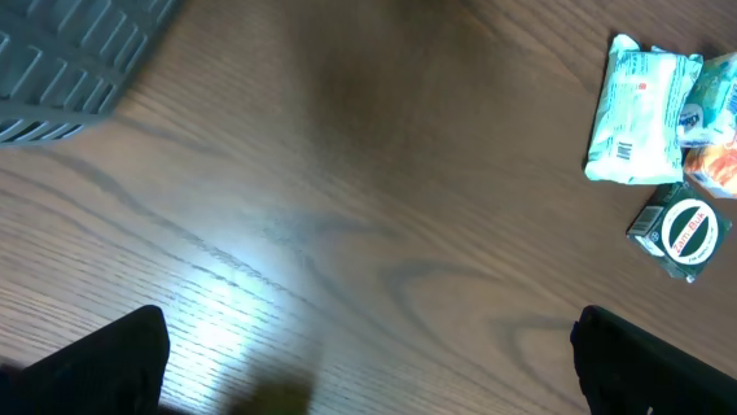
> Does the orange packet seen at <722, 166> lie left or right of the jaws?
right
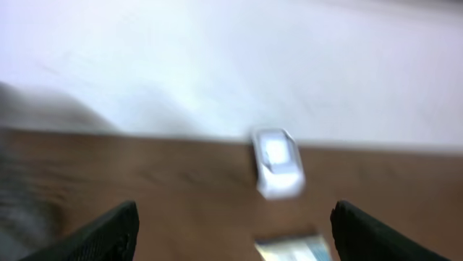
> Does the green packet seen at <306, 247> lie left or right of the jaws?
right
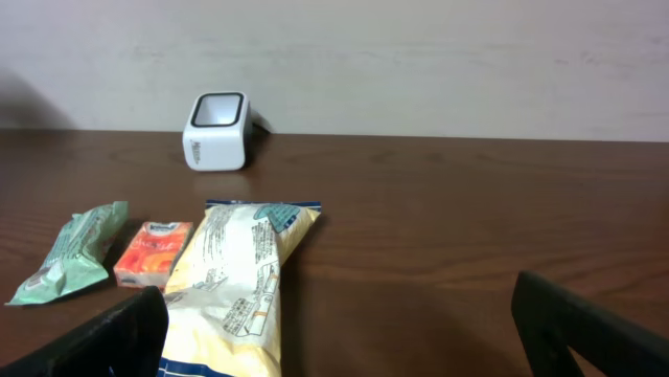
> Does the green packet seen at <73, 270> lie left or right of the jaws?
left
